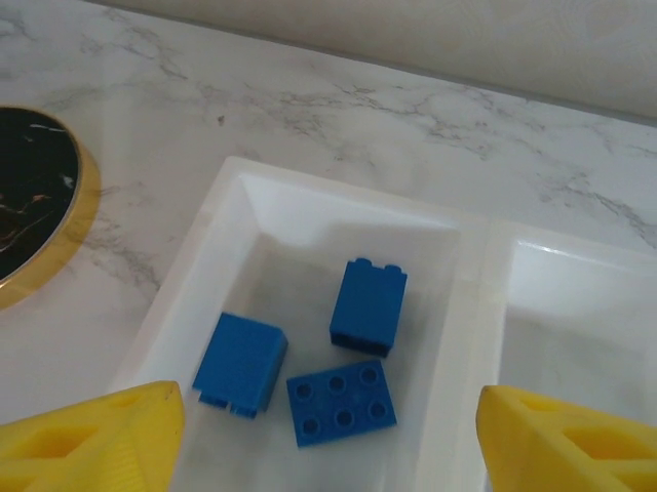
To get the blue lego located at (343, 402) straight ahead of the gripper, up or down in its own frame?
Down.
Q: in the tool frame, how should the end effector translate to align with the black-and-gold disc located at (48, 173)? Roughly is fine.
Left 182mm / up 9mm.
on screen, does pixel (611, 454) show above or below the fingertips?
Below.
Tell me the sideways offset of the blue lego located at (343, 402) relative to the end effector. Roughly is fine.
Right 6mm.
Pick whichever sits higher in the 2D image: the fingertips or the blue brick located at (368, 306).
The blue brick located at (368, 306).
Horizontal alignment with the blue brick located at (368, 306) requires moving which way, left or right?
Right.
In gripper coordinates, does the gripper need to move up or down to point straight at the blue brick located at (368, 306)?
Down.
